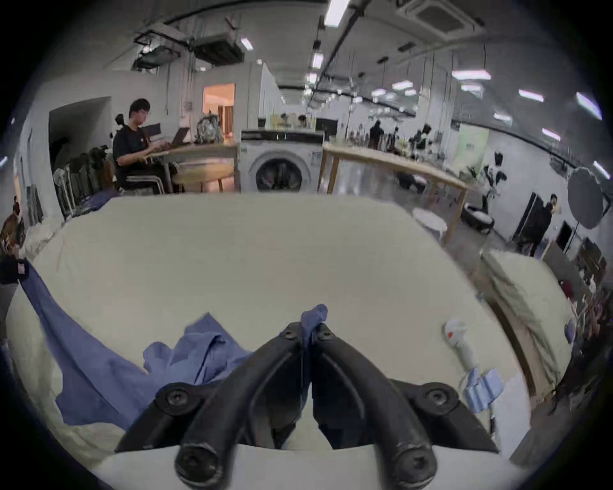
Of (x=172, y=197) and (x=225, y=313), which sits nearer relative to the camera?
(x=225, y=313)

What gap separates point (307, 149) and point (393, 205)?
0.696 m

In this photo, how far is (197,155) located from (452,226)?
2.740 meters

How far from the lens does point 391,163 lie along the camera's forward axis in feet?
4.007

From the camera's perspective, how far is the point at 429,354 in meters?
0.268

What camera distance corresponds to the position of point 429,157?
303.5 cm

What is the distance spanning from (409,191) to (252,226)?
4026 mm

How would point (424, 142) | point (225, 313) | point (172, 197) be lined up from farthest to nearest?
point (424, 142), point (172, 197), point (225, 313)

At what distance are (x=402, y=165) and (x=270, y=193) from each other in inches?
43.27

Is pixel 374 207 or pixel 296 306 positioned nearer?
pixel 296 306

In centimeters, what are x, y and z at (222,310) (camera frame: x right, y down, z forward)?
(-16.6, 13.0, 32.0)

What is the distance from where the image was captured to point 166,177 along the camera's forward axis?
1.293 metres

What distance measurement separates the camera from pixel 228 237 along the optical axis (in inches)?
20.08

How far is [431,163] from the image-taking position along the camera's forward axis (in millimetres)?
3119

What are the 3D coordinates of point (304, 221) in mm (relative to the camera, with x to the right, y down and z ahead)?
(-7, -81, 627)

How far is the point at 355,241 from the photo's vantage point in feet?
1.851

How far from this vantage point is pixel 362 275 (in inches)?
17.44

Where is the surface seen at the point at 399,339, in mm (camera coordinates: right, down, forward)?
(187, 190, 302)

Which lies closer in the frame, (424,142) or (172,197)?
(172,197)

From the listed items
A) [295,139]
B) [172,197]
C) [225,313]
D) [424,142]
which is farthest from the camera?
[424,142]

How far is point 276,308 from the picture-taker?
0.345 meters

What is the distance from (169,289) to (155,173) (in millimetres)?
1534

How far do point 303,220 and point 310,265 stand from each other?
22.9cm
